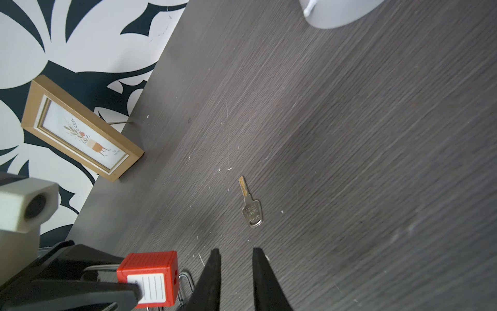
Input: How much space is there between your fingertips and the key seen at [251, 207]? Tell me briefly.
Output: That's about 8.9 centimeters.
